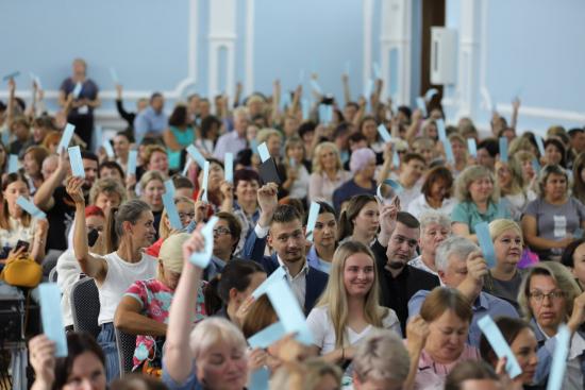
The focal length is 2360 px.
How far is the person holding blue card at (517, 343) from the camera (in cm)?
856.4
